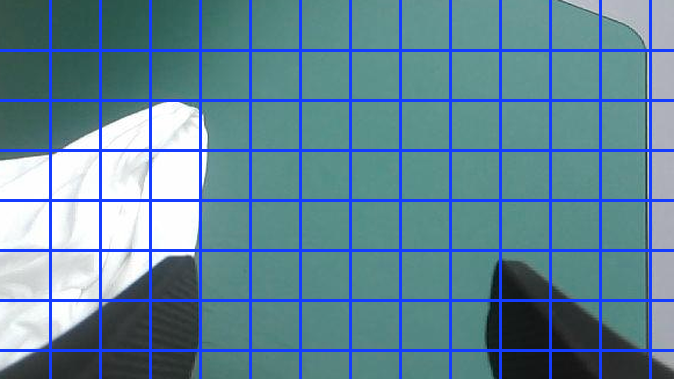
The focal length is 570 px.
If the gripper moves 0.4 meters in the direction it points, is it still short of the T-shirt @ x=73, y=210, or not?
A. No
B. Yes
A
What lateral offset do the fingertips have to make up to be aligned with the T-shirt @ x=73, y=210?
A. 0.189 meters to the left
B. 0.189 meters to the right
A
